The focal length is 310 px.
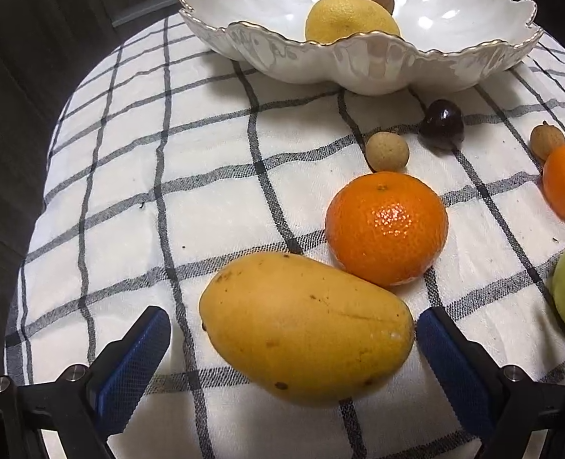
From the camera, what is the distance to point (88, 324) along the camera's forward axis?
0.133m

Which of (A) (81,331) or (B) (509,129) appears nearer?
(A) (81,331)

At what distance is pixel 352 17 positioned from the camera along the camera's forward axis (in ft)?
0.470

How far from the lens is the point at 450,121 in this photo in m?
0.142

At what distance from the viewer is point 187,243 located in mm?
149

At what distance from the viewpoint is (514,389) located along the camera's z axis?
5.4 centimetres

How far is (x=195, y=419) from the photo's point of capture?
0.353 ft

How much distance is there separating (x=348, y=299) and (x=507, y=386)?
0.057m

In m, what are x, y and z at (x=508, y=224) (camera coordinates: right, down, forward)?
(0.117, -0.002, 0.129)

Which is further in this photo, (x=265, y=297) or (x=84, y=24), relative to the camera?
(x=84, y=24)

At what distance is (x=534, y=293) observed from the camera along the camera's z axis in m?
0.109

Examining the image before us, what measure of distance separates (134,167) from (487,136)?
9.02 inches

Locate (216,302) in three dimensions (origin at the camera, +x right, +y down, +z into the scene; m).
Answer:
(-0.022, 0.024, 0.100)

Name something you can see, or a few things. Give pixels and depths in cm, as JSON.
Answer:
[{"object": "mango", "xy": [305, 328], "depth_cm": 8.9}]

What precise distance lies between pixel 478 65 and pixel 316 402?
17.0cm

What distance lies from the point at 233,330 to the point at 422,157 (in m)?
0.134

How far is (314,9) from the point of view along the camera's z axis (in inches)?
6.06

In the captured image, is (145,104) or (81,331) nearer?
(81,331)
